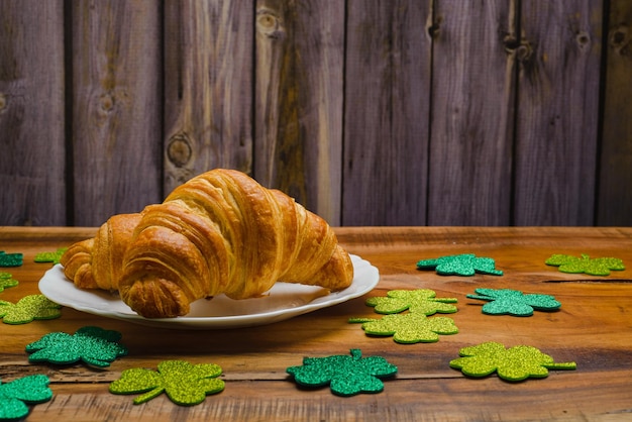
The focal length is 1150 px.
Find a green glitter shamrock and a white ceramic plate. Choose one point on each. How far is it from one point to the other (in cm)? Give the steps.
Green glitter shamrock: at (506, 361), depth ≈ 62.3 cm
White ceramic plate: at (215, 307), depth ≈ 71.0 cm
Offset across the image ≈ 16.6 cm
Depth offset = 71.0 - 62.3 = 8.7 cm
Total distance = √(offset across the image² + depth offset²) = √(16.6² + 8.7²) = 18.7 cm
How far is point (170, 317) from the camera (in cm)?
64.8
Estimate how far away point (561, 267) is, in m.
0.855
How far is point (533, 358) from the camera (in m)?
0.629
